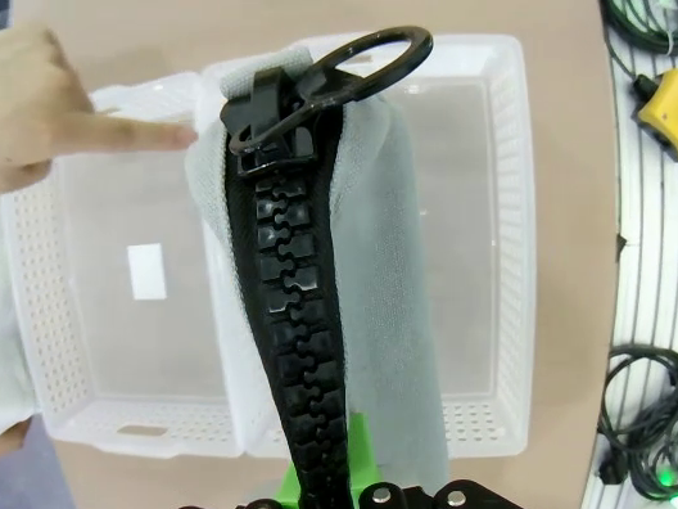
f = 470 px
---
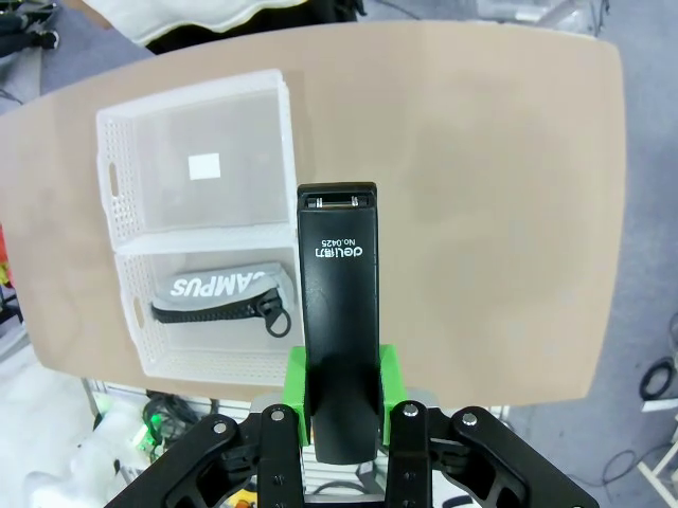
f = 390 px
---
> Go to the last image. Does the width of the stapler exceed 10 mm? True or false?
true
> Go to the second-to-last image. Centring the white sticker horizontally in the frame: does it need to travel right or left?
right
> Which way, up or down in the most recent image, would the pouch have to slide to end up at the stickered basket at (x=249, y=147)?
up
